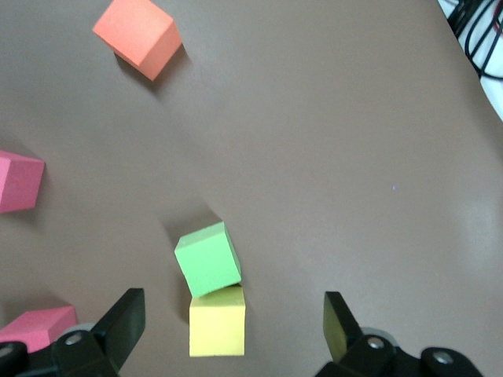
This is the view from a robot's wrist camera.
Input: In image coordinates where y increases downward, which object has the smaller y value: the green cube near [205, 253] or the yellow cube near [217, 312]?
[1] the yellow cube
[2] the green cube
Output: 2
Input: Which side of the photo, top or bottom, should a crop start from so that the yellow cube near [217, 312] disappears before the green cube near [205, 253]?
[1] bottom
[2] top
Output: 1
